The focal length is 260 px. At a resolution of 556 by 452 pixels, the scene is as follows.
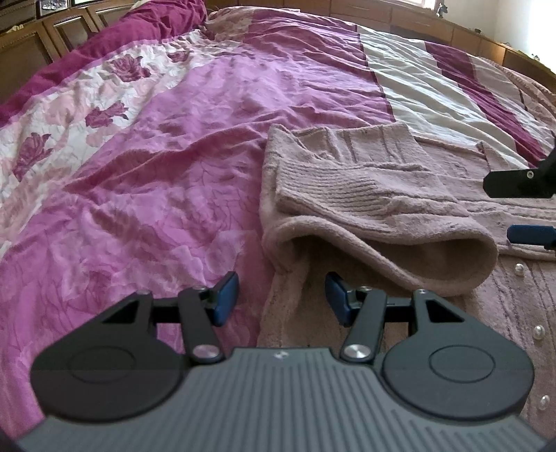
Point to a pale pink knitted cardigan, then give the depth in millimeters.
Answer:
[365,195], 191 millimeters

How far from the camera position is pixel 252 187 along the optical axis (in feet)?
0.769

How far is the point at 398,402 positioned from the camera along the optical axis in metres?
0.040

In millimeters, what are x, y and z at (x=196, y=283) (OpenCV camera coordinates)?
(-57, 46, 163)

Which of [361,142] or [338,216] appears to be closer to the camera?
[338,216]

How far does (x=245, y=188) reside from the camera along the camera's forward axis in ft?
0.770

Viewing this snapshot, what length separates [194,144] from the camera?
0.276 metres

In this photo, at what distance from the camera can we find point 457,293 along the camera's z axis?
149mm

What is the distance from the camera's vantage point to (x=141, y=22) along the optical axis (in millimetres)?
578

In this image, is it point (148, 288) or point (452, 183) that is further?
point (452, 183)

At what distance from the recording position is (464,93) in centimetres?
51.3

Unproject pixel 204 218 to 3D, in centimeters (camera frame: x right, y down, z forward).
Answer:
(-6.5, 0.4, 21.1)

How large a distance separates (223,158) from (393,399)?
26.1 cm

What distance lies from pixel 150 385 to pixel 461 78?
0.981m

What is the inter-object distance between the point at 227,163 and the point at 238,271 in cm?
12.9

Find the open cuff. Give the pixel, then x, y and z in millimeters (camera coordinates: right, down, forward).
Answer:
(400, 250), at (86, 27, 173)

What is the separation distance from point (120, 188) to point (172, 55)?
0.649 m

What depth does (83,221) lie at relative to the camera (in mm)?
204

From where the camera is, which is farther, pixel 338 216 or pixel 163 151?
pixel 163 151
